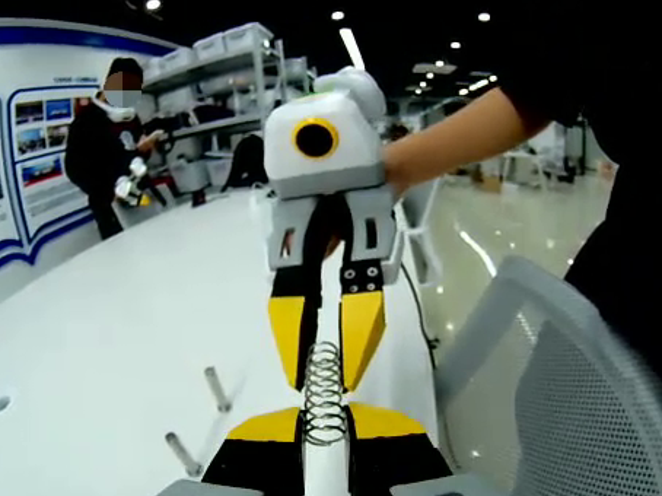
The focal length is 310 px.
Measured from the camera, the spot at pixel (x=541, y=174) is 412 cm away.
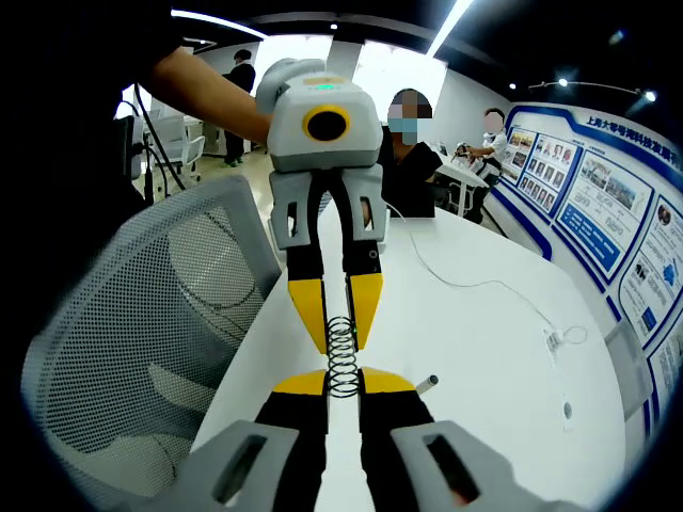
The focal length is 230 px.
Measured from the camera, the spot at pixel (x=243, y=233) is 28 cm away.
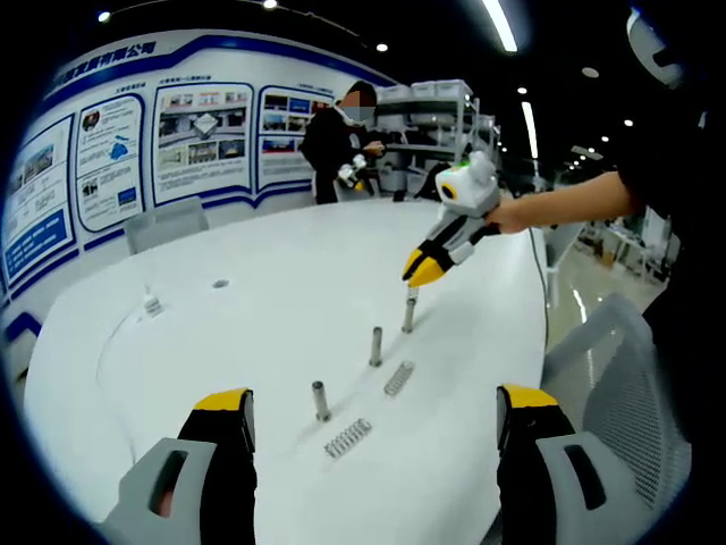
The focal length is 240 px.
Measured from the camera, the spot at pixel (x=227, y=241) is 72 cm away.
